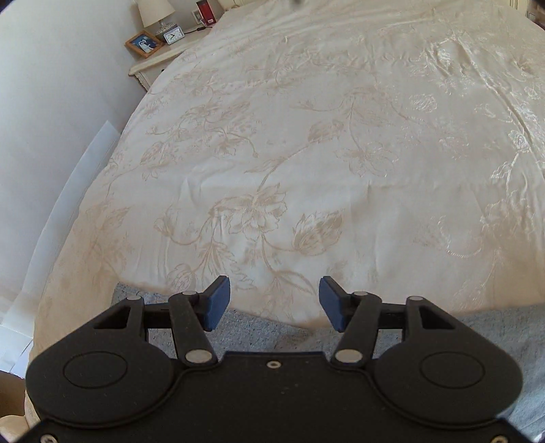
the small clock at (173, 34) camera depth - 0.976 m
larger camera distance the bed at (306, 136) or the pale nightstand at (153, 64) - The pale nightstand
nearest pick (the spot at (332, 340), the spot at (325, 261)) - The spot at (332, 340)
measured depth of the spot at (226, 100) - 0.421 m
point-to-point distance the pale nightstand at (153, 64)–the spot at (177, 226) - 1.156 m
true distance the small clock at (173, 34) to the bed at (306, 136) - 1.242 m
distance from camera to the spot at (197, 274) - 0.271 m
